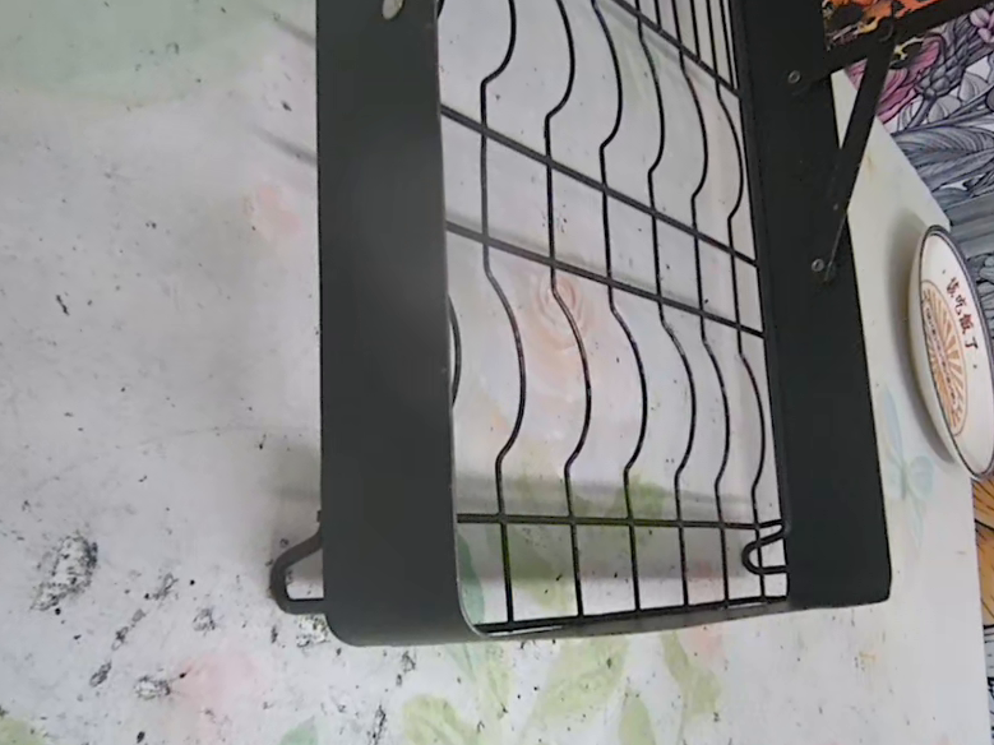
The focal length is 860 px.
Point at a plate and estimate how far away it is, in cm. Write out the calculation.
Position in the image: (956, 354)
Opposite edges: (930, 229), (973, 475)
Size in the image = √((973 - 930)² + (475 - 229)²) = 250 px
Physical size ≈ 19.8 cm
Depth = focal length · physical size / size in the image = 860 · 19.8 / 250 = 68.1 cm
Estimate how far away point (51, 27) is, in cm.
21.8
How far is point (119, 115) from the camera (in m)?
0.23
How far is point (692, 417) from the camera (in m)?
0.38
